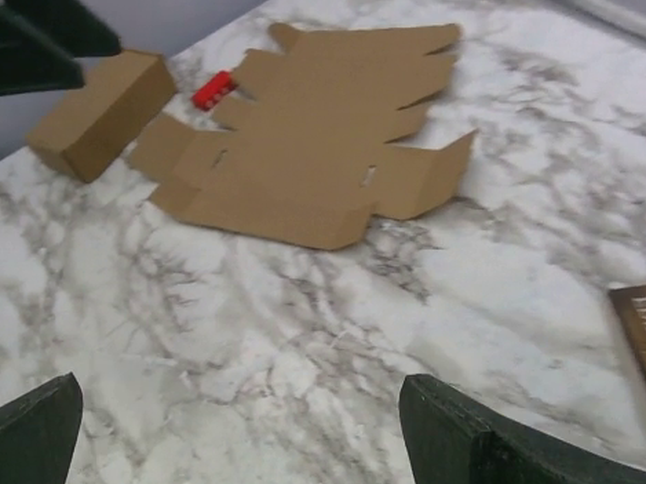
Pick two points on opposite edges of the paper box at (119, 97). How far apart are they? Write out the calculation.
Physical size: about 19.1 cm
Edge pixels: (51, 166), (160, 57)
Apparent size = sqrt((160 - 51)^2 + (166 - 57)^2) = 154 px
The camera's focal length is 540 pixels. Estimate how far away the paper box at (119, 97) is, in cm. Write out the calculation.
Distance from the camera = focal length * physical size / apparent size = 540 * 19.1 / 154 = 67.0 cm
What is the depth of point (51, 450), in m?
0.13
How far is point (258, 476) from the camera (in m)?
0.40
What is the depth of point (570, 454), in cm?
8.9
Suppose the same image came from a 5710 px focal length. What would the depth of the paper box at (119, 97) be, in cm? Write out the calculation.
Distance from the camera = focal length * physical size / apparent size = 5710 * 19.1 / 154 = 708.2 cm
